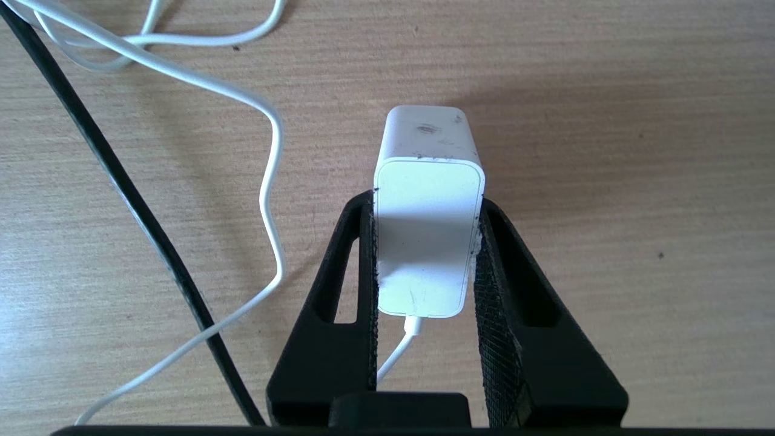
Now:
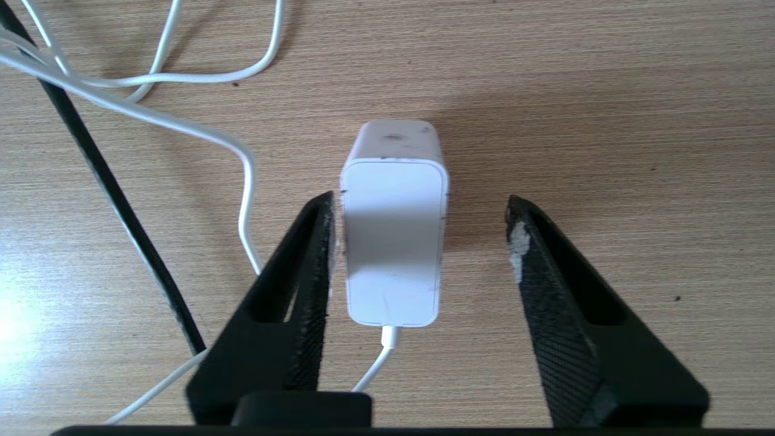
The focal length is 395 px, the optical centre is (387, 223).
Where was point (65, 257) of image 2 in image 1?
[45, 236]
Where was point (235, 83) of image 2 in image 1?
[236, 47]
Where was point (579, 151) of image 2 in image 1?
[576, 120]
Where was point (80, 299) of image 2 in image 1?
[64, 281]
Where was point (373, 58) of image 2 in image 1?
[380, 24]
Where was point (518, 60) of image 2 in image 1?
[521, 30]
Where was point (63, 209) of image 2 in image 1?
[42, 184]
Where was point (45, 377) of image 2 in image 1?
[24, 368]
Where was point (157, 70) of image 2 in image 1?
[150, 31]
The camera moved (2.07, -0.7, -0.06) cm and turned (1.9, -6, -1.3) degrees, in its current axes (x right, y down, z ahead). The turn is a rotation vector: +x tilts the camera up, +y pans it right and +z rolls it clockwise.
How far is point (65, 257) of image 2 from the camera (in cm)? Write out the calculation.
In image 1: (45, 236)
Lens distortion: small
Without the rotation = (45, 236) rotated by (-1.9, 6, 1.3) degrees = (111, 241)
Shift in x = 111 - 65 = 46 px
Pixels from centre = 111 - 387 = -276 px
Depth = (focal length · move right - pixels from centre · move ahead) / shift = (395 · 2.07 - (-276) · (-0.06)) / 46 = (817.65 - 16.56) / 46 = 801.09 / 46 = 17.4 cm
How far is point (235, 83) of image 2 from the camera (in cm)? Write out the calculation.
In image 1: (236, 47)
Lens distortion: small
Without the rotation = (236, 47) rotated by (-1.9, 6, 1.3) degrees = (287, 65)
Shift in x = 287 - 235 = 52 px
Pixels from centre = 287 - 387 = -100 px
Depth = (focal length · move right - pixels from centre · move ahead) / shift = (395 · 2.07 - (-100) · (-0.06)) / 52 = (817.65 - 6) / 52 = 811.65 / 52 = 15.6 cm
